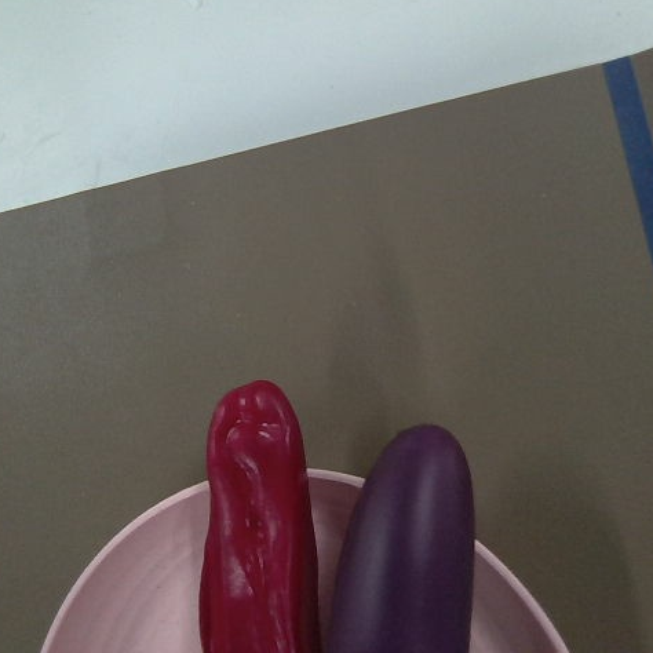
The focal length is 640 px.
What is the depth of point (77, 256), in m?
0.292
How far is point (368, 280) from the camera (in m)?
0.260
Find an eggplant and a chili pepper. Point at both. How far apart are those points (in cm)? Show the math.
Eggplant: at (405, 571), depth ≈ 17.6 cm
Chili pepper: at (258, 594), depth ≈ 19.3 cm
Gap in the image plane ≈ 4.5 cm
Depth gap = 19.3 - 17.6 = 1.7 cm
Distance = √(gap in the image plane² + depth gap²) = √(4.5² + 1.7²) = 4.8 cm
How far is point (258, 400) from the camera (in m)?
0.204
